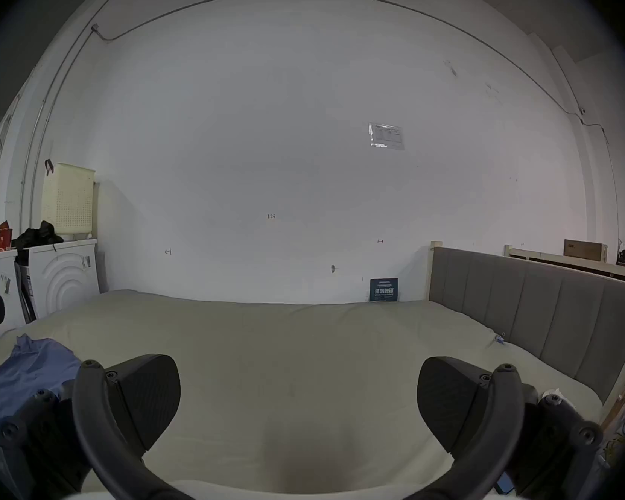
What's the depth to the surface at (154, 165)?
1.026 m.
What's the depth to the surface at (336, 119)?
1.089 m.
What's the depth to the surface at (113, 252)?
1.043 m.
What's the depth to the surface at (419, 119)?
1.120 m.
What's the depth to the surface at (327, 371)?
0.521 m.
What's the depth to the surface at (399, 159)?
1.136 m.
